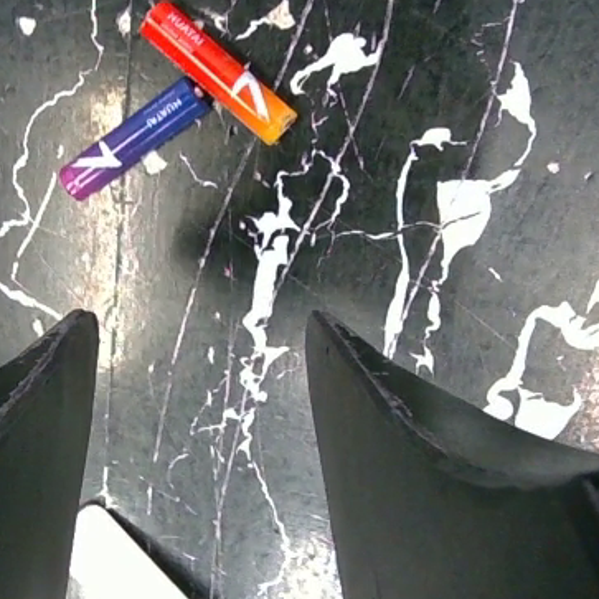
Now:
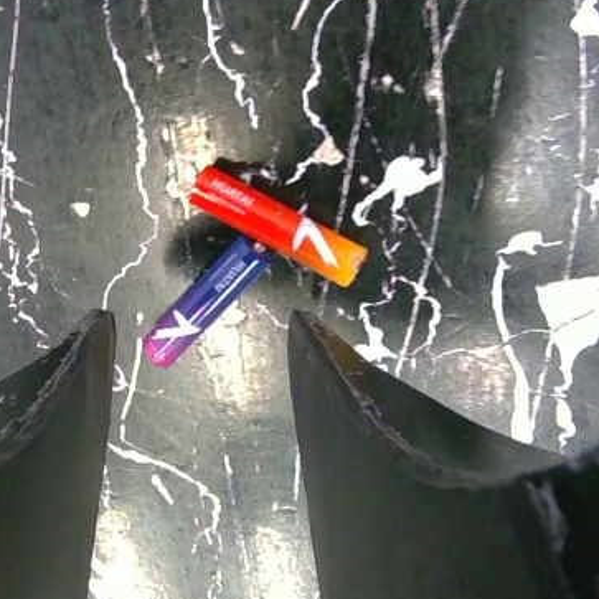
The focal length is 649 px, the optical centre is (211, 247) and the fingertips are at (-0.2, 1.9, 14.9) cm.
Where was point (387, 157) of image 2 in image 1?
[334, 32]
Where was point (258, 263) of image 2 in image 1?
[194, 107]
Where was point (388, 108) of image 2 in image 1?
out of view
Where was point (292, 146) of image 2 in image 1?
[250, 2]
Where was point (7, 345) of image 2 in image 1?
out of view
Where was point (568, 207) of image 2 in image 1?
[479, 110]
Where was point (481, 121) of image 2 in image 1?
[423, 14]
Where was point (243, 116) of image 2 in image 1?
out of view
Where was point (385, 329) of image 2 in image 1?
[295, 200]
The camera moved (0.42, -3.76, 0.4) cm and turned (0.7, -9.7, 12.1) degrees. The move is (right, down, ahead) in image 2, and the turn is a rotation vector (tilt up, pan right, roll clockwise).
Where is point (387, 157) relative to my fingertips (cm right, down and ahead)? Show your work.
In image 1: (334, 32)
Lens distortion: small
With the camera's turn undone = (334, 32) rotated by (-0.7, 9.7, -12.1) degrees = (401, -2)
Parallax in y = -2 − 157 = -159 px
Pixels from centre = -2 − 247 = -249 px
Depth = (focal length × move down − pixels from centre × move ahead) / parallax = (649 × (-3.76) − (-249) × 0.4) / (-159) = (-2440.24 − (-99.6)) / (-159) = -2340.64 / (-159) = 14.7 cm
Right of the camera = (x − centre x) × depth / focal length = (387 − 211) × 14.7 / 649 = 4.0 cm
Down from the camera = (y − centre y) × depth / focal length = (157 − 247) × 14.7 / 649 = -2.0 cm
Offset = (right, down, depth) − fingertips = (4.0, -2.0, 14.7) − (-0.2, 1.9, 14.9) = (4.2, -3.9, -0.2) cm
Is that point where the fingertips would close? no
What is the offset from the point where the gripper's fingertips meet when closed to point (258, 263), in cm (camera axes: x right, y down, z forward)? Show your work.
In image 1: (194, 107)
Lens distortion: small
With the camera's turn undone = (194, 107) rotated by (-0.7, 9.7, -12.1) degrees = (275, 109)
Parallax in y = 109 − 263 = -154 px
Pixels from centre = 109 − 247 = -138 px
Depth = (focal length × move down − pixels from centre × move ahead) / parallax = (649 × (-3.76) − (-138) × 0.4) / (-154) = (-2440.24 − (-55.2)) / (-154) = -2385.04 / (-154) = 15.5 cm
Right of the camera = (x − centre x) × depth / focal length = (258 − 211) × 15.5 / 649 = 1.1 cm
Down from the camera = (y − centre y) × depth / focal length = (263 − 247) × 15.5 / 649 = 0.4 cm
Offset = (right, down, depth) − fingertips = (1.1, 0.4, 15.5) − (-0.2, 1.9, 14.9) = (1.3, -1.5, 0.6) cm
Is that point where the fingertips would close? no
